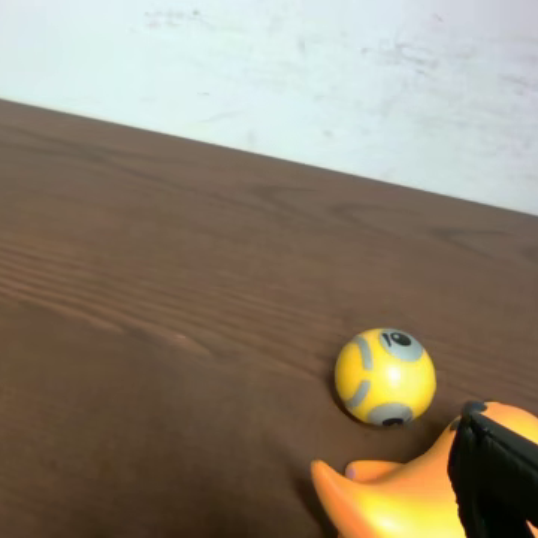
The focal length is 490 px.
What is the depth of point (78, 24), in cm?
57.9
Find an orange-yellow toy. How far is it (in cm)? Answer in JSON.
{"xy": [393, 499], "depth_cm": 20.2}
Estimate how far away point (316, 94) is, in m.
0.568
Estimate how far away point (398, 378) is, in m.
0.271
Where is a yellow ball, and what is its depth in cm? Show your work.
Position in the image: (383, 365)
Endpoints: (335, 377), (434, 377)
Span in pixels = 434 − 335 = 99 px
Physical span ≈ 5.6 cm
Distance from the camera = focal length × physical span / span in pixels = 490 × 5.6 / 99 = 27.7 cm
